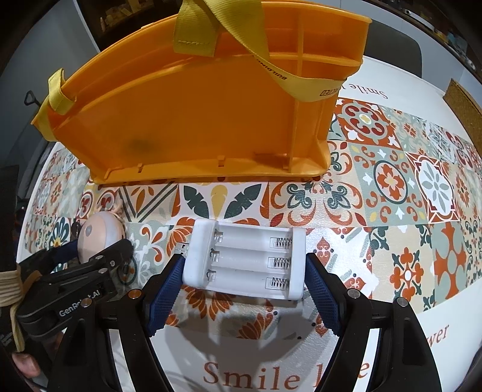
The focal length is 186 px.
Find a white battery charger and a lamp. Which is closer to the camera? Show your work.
White battery charger: at (244, 259), depth ~ 11.5 cm
Lamp: at (101, 235), depth ~ 13.8 cm
Compare the depths: 11.5 < 13.8
Answer: white battery charger
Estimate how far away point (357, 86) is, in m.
0.231
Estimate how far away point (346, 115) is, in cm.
20.0
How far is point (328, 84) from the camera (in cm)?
7.3
